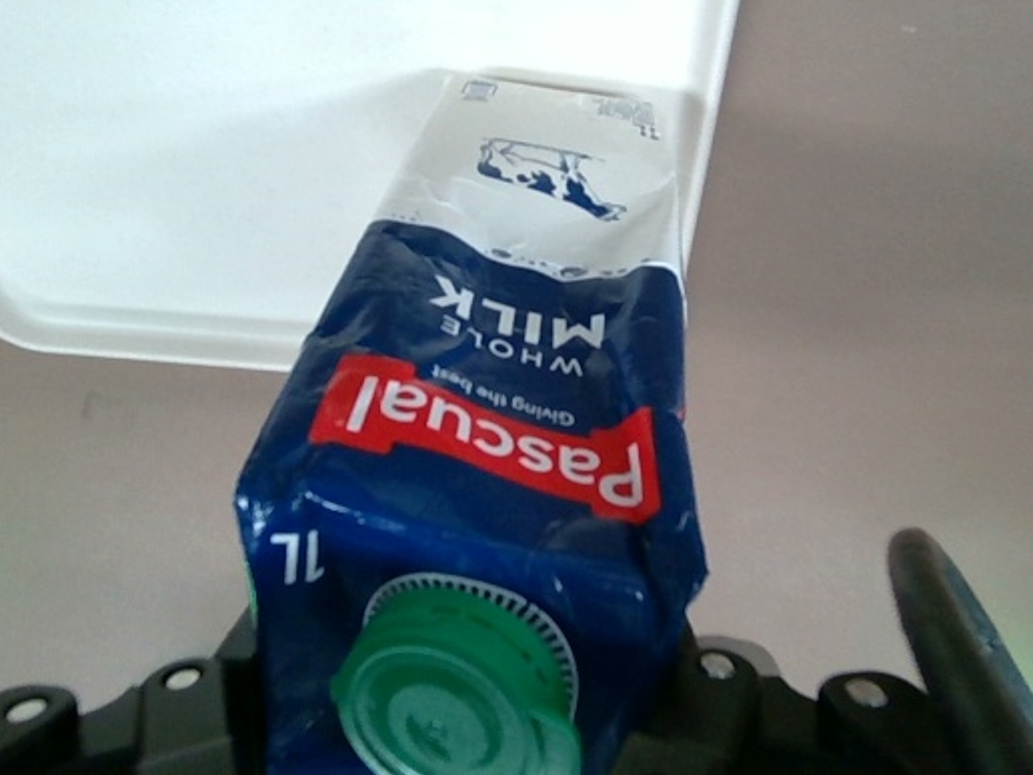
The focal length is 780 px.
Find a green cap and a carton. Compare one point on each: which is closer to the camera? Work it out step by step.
Green cap: at (457, 693), depth ≈ 10.4 cm
Carton: at (479, 421), depth ≈ 12.7 cm
Comparison: 10.4 < 12.7
Closer to the camera: green cap
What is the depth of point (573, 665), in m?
0.11
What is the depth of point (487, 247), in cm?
17.5
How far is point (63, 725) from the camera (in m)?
0.10
